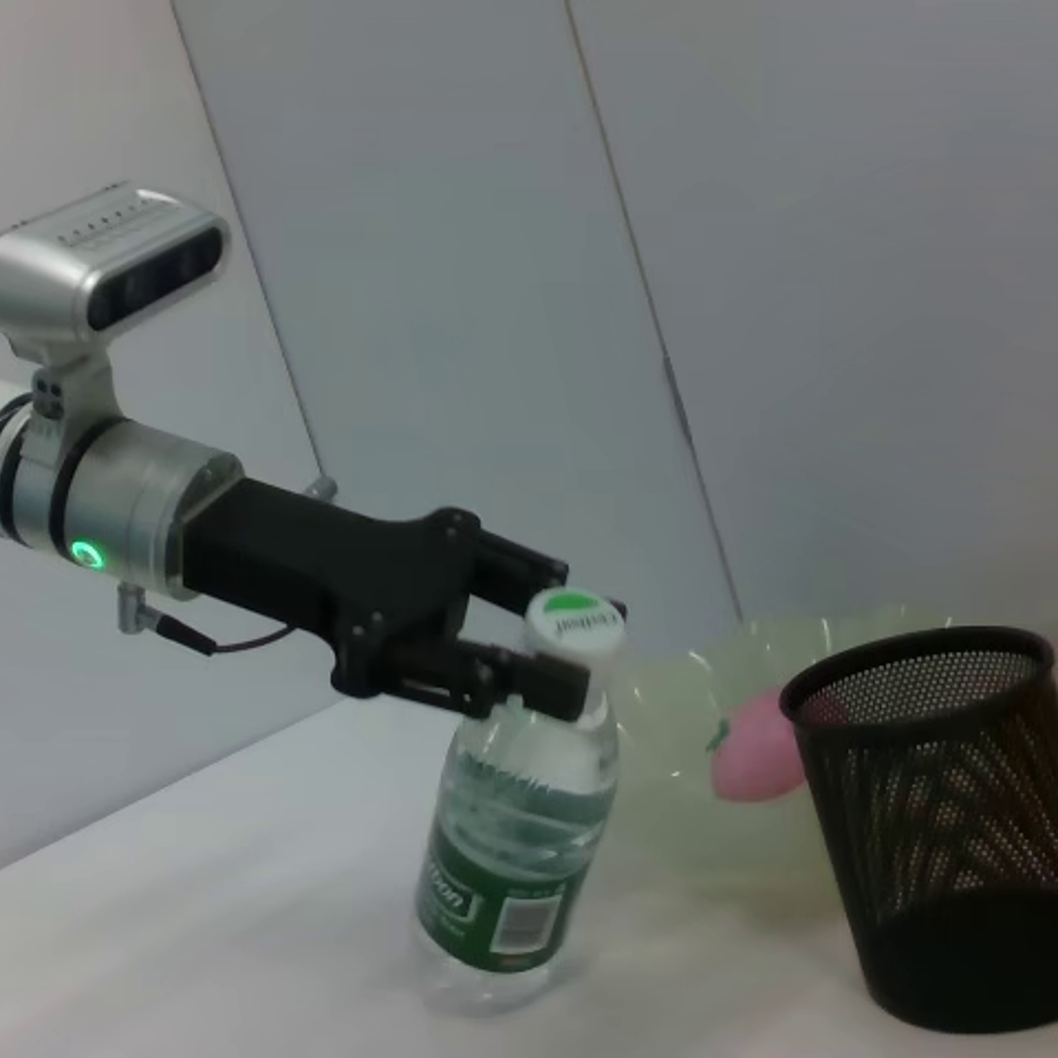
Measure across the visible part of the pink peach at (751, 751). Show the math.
Real span ≈ 4.3 cm
Edges: (740, 708), (764, 800)
Span in the image = √((764 - 740)² + (800 - 708)²) = 95 px
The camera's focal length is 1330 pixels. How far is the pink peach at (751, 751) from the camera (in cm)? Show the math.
Distance = focal length × real span / span in the image = 1330 × 4.3 / 95 = 60.2 cm
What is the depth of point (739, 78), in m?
0.628
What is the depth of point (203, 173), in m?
1.023
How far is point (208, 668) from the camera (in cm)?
100.8
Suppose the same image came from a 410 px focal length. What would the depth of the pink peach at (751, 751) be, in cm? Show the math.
Distance = focal length × real span / span in the image = 410 × 4.3 / 95 = 18.6 cm
